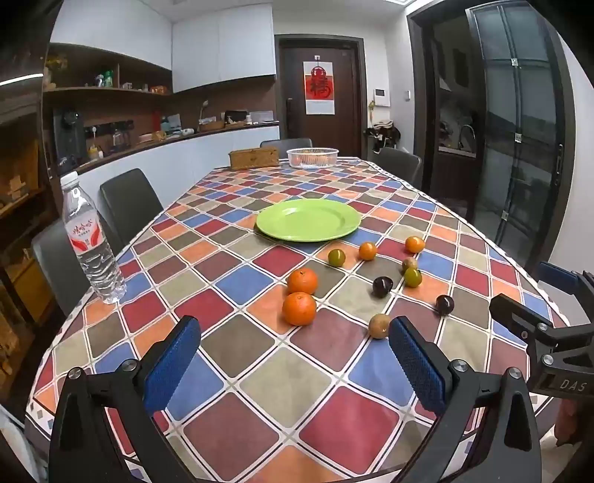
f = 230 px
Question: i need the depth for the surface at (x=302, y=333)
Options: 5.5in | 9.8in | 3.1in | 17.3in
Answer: 9.8in

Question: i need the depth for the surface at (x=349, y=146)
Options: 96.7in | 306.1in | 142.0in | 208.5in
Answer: 96.7in

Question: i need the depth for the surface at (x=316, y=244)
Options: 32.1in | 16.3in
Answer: 16.3in

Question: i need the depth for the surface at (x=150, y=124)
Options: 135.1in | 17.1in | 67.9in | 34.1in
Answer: 67.9in

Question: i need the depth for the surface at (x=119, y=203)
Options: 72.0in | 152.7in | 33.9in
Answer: 33.9in

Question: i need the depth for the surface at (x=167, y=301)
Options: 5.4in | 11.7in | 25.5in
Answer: 11.7in

